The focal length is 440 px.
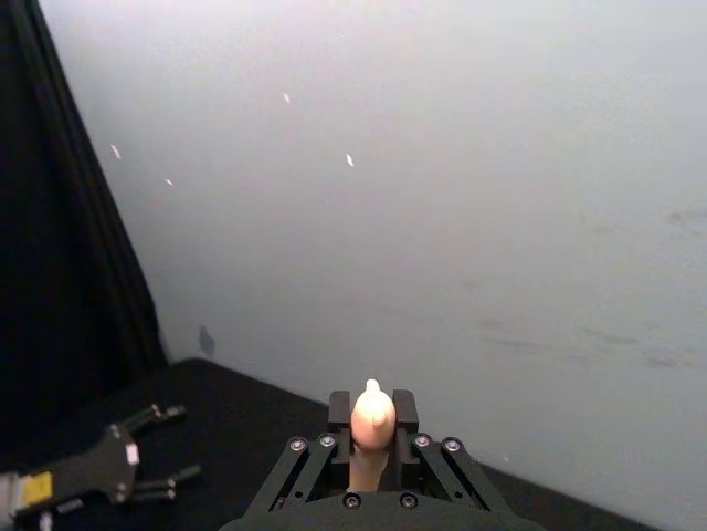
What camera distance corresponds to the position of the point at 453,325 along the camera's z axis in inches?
18.42

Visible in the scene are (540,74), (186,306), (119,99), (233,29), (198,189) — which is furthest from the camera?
(186,306)

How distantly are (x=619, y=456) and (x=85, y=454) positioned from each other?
0.498 meters

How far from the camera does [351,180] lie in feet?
1.621

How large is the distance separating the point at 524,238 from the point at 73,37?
91.3 centimetres

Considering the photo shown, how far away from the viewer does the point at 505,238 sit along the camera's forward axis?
39.6 cm

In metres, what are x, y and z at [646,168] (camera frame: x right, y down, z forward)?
(0.211, -0.069, 0.308)

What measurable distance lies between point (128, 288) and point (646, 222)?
3.204 ft

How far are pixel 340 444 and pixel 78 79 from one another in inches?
39.80

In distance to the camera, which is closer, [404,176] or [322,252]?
[404,176]

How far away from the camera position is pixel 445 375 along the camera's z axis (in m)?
0.498

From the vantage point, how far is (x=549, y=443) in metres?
0.436

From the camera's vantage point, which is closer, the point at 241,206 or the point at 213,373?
the point at 241,206

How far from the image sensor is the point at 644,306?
0.339 metres

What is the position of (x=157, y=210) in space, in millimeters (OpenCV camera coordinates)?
(-374, -106, 837)

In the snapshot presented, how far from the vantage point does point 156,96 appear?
709mm

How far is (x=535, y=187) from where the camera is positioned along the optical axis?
0.364m

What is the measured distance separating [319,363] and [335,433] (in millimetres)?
519

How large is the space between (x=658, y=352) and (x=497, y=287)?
137 millimetres

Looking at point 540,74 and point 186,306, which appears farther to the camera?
point 186,306

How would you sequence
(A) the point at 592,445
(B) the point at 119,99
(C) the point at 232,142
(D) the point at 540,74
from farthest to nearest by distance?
1. (B) the point at 119,99
2. (C) the point at 232,142
3. (A) the point at 592,445
4. (D) the point at 540,74

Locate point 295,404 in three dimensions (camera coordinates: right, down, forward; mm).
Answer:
(-87, 217, 682)

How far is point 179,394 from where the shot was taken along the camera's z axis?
79.2cm
